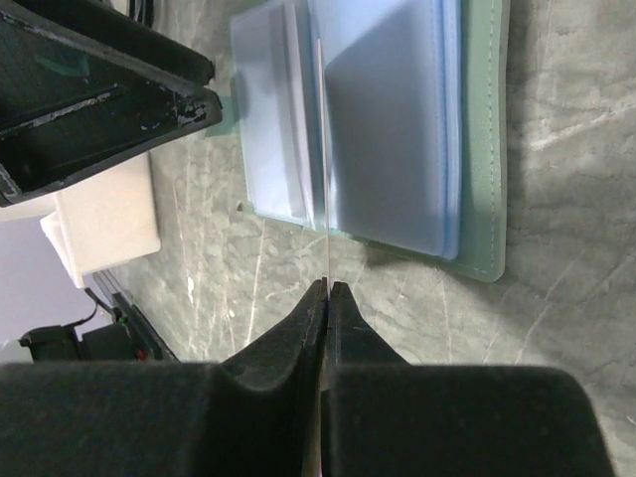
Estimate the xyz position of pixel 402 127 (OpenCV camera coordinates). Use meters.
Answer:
(0.027, -0.035, 0.136)

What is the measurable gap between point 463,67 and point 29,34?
0.143 metres

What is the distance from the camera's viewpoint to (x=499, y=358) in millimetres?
138

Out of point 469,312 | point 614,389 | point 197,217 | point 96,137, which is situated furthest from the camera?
point 197,217

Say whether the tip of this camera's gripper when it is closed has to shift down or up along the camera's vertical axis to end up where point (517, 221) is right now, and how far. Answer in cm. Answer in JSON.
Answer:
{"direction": "up", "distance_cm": 2.3}

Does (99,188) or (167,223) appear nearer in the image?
(99,188)

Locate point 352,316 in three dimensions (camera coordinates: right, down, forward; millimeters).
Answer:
(9, 19, 107)

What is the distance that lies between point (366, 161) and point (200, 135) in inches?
6.62

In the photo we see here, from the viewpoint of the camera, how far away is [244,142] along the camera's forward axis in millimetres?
222

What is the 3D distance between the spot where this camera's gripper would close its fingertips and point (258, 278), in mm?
128

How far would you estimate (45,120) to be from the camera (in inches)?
6.44

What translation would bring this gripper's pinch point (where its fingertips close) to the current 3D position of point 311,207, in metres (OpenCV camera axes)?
(-0.007, -0.031, 0.034)

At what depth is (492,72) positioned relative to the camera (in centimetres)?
10.8

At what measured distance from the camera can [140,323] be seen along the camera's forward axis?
1.940ft

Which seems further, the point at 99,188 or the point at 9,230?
the point at 9,230

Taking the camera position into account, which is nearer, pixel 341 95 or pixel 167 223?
pixel 341 95

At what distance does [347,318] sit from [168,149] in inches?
11.24

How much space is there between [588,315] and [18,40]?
19.8 centimetres

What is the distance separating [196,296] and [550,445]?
0.376m

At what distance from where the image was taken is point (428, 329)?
161 millimetres

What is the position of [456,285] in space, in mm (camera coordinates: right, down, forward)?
(48, 16, 145)

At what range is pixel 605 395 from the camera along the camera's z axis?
11.2 centimetres

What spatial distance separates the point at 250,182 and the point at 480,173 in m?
0.133

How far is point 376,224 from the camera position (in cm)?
15.8

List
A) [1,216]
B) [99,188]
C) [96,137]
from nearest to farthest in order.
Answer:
[96,137] < [99,188] < [1,216]

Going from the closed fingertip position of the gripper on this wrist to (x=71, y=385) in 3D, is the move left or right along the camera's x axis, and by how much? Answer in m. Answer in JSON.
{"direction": "left", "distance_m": 0.023}

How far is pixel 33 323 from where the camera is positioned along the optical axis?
813 millimetres
